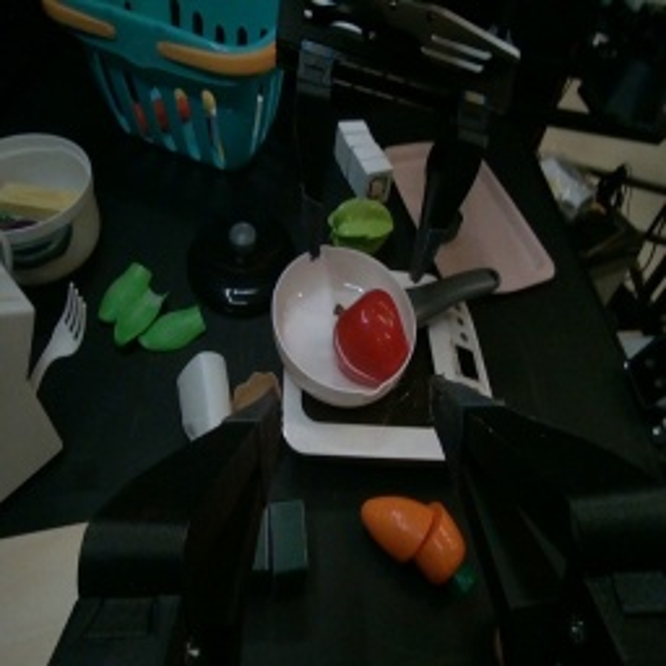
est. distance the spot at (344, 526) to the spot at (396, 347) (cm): 10
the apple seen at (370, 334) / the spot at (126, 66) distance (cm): 35
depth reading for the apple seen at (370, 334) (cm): 29
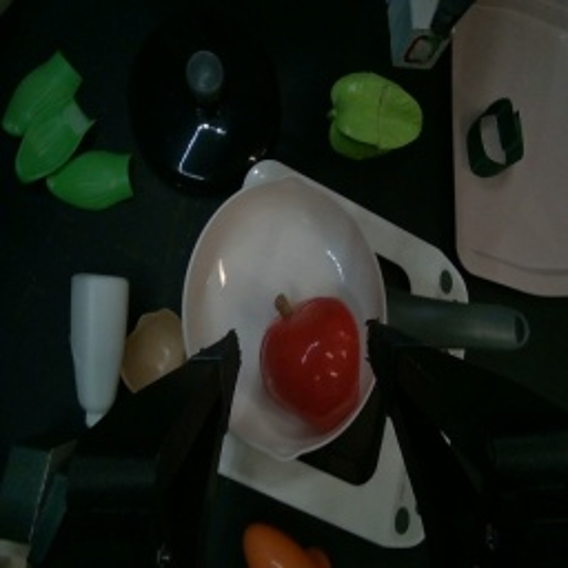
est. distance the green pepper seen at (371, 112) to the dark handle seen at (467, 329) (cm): 14
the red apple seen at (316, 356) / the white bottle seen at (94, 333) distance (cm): 12
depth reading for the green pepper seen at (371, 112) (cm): 26
